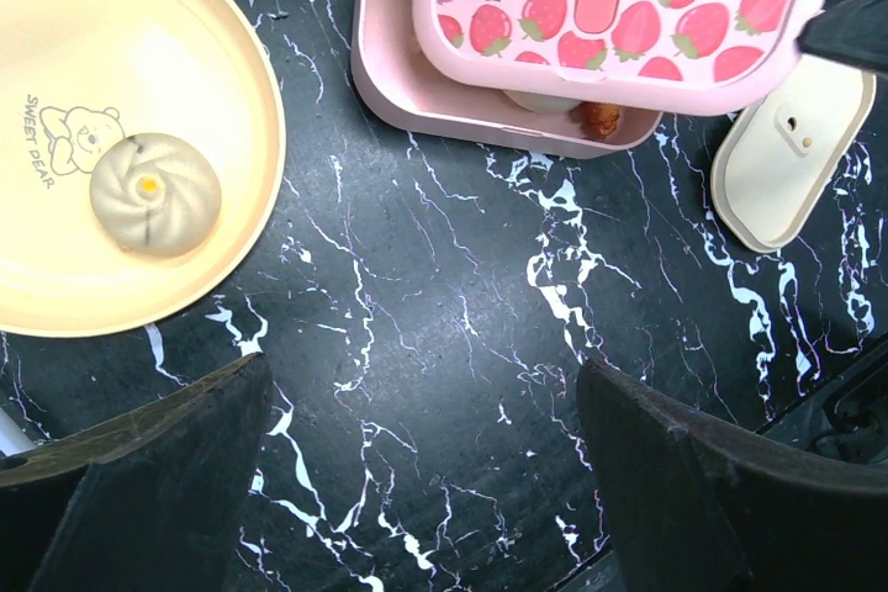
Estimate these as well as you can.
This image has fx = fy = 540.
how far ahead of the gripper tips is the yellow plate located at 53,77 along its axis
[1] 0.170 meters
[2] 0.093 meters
1
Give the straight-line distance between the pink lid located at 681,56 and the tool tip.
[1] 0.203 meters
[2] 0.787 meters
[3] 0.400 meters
1
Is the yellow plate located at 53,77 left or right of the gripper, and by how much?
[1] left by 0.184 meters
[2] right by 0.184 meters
1
